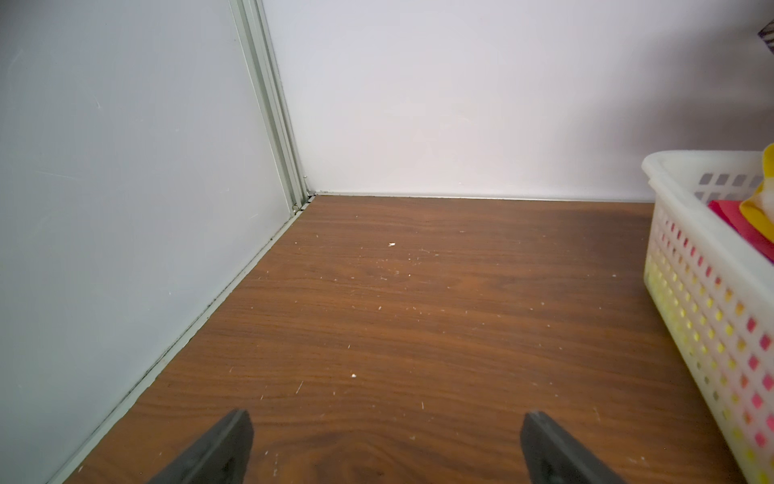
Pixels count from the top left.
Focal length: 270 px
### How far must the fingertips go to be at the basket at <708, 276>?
21.1cm from the fingertips.

